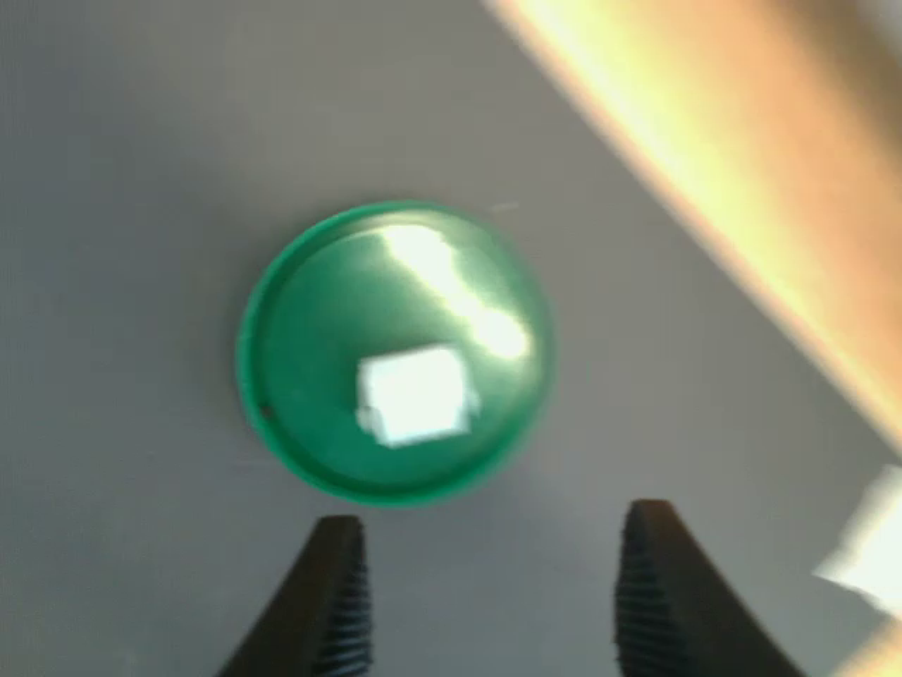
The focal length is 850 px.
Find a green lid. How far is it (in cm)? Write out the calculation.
Pixel: (386, 278)
Endpoints: (285, 461), (503, 243)
Size in the image = √((503 - 285)² + (461 - 243)²) = 308 px
Physical size ≈ 9.1 cm
Depth = focal length · physical size / size in the image = 850 · 9.1 / 308 = 25.1 cm
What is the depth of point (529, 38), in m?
0.244
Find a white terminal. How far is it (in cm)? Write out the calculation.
Pixel: (417, 395)
Endpoints: (358, 406), (470, 385)
Size in the image = √((470 - 358)² + (406 - 385)²) = 114 px
Physical size ≈ 3.4 cm
Depth = focal length · physical size / size in the image = 850 · 3.4 / 114 = 25.4 cm
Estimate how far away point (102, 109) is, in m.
0.232
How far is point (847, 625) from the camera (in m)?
0.290
